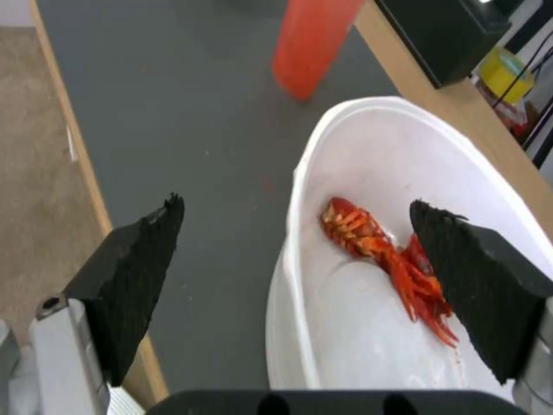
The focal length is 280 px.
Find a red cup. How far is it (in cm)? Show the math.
Location: (315, 25)
Endpoints: (282, 25), (337, 52)
Size in the image = √((337 - 282)² + (52 - 25)²) = 61 px
Physical size ≈ 5.8 cm
Depth = focal length × physical size / size in the image = 280 × 5.8 / 61 = 26.6 cm
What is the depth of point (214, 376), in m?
0.17
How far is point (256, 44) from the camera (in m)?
0.32
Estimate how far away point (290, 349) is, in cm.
12.7
